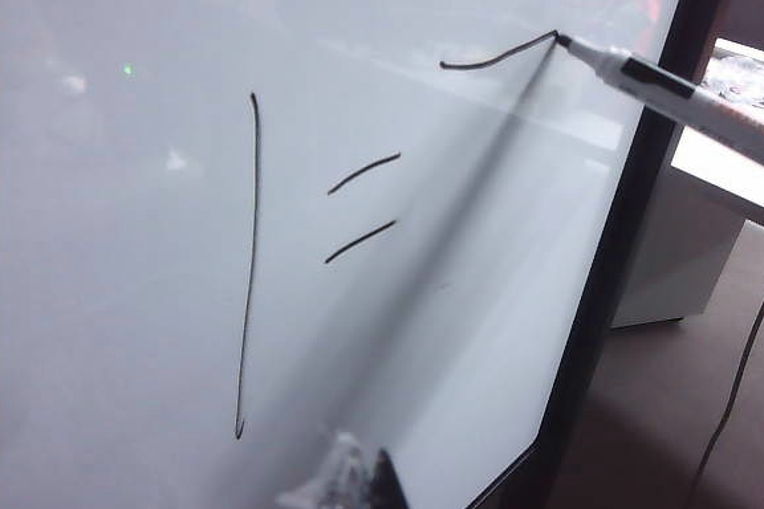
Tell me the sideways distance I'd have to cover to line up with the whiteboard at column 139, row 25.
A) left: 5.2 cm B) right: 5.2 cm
A
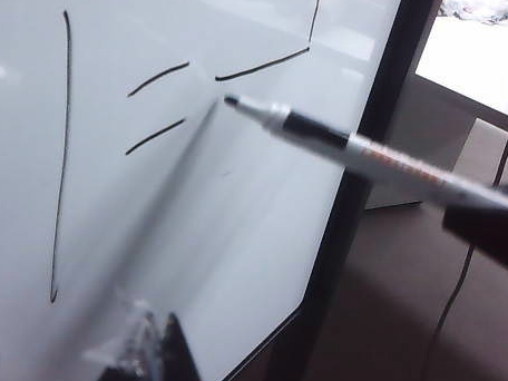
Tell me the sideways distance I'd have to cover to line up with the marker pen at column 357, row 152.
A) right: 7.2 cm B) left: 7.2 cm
A
